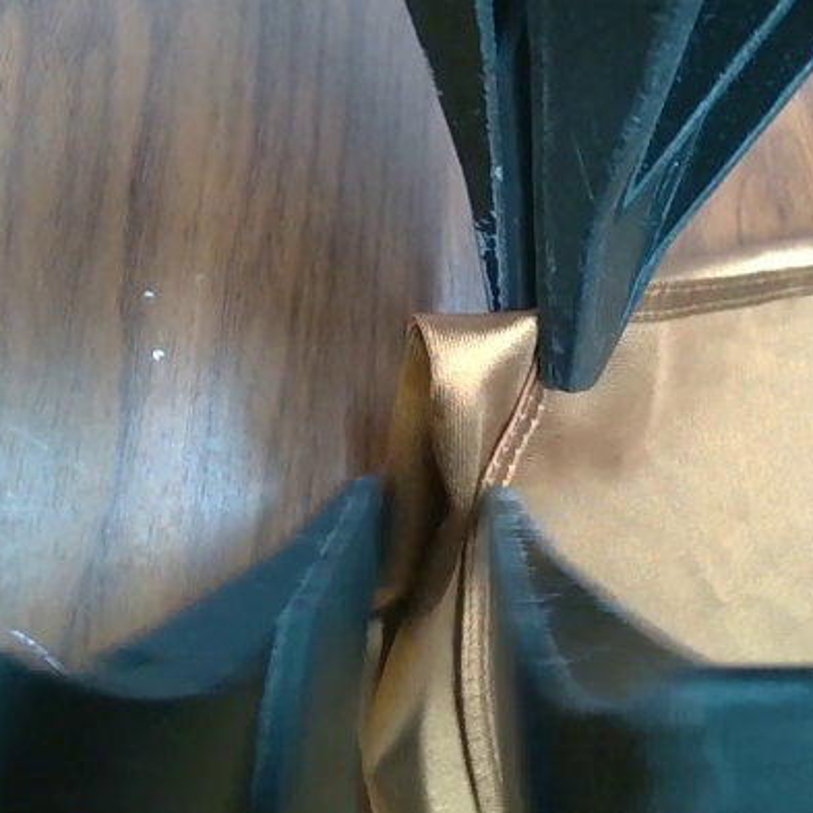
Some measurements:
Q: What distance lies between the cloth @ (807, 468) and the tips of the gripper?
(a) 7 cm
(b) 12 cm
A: (b)
